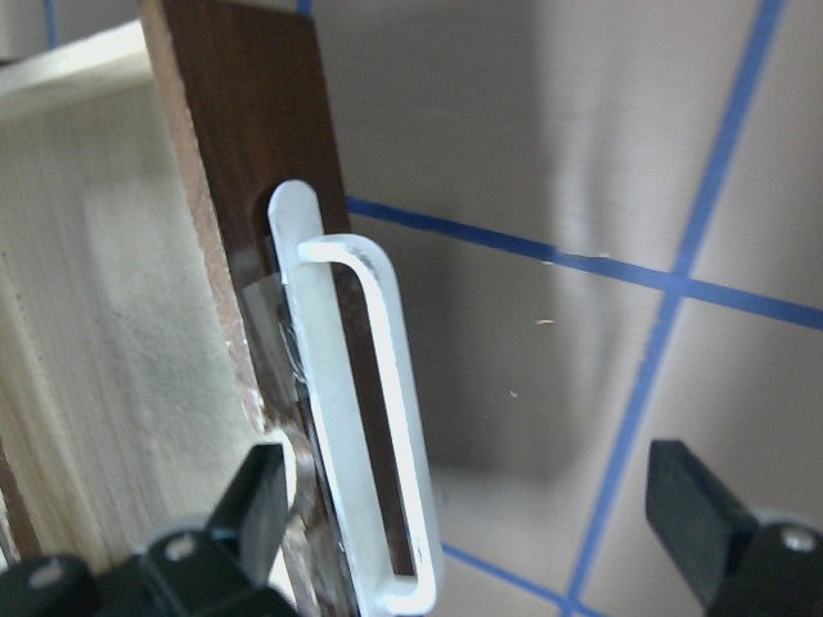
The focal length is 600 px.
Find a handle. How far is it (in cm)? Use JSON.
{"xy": [387, 594], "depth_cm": 24.8}
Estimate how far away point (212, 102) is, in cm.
18.1
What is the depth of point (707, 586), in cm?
11.1
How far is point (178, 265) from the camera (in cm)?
28.9
